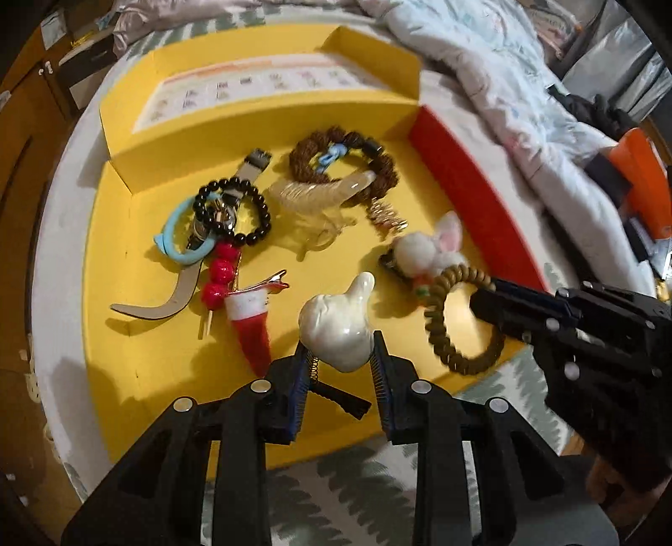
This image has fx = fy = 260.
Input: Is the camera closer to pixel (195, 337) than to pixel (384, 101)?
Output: yes
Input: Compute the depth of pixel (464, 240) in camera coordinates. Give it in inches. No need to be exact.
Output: 9 inches
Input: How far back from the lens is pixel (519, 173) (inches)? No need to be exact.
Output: 12 inches
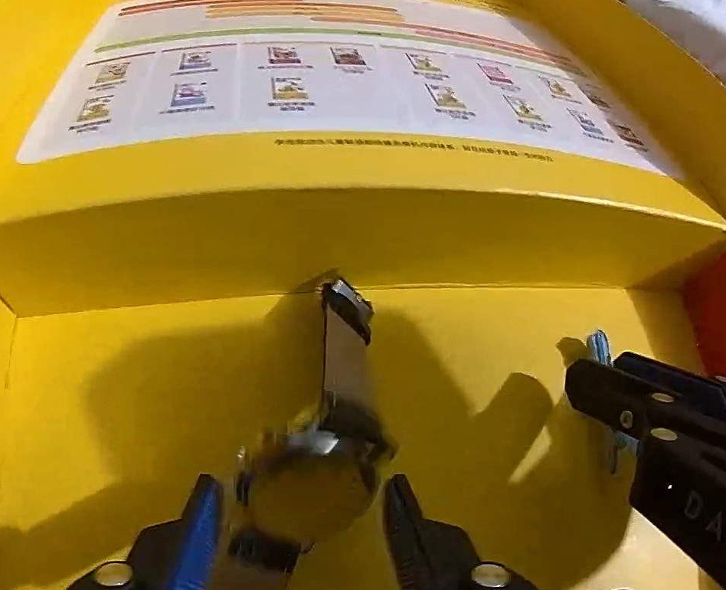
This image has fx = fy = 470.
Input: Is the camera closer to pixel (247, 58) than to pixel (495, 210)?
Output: no
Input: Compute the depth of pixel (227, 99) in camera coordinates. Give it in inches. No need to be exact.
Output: 6 inches
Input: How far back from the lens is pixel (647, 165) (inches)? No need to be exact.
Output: 7 inches
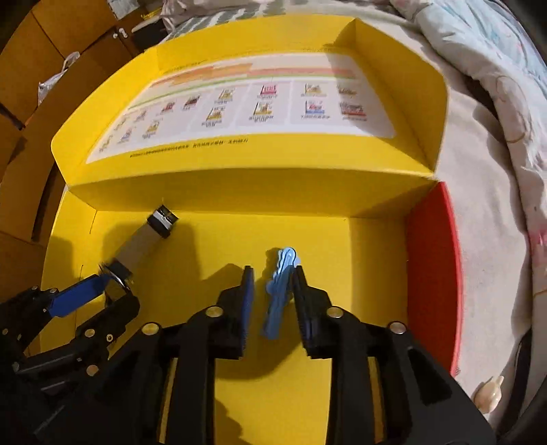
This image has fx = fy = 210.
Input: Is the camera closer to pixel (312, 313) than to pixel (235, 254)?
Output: yes
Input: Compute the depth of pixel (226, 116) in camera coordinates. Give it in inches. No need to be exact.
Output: 5 inches
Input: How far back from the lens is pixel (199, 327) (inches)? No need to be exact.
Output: 3 inches
